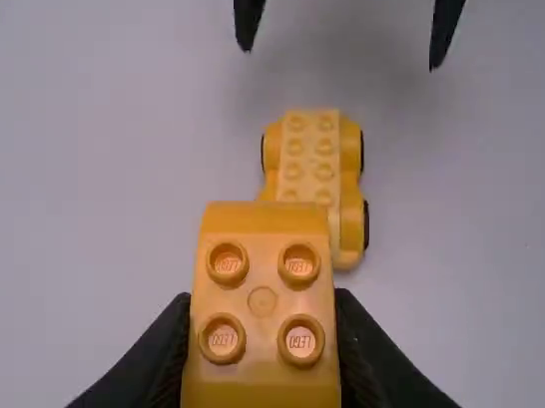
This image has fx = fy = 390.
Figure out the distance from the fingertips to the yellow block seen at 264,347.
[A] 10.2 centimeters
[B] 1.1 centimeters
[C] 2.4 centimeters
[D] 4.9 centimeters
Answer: B
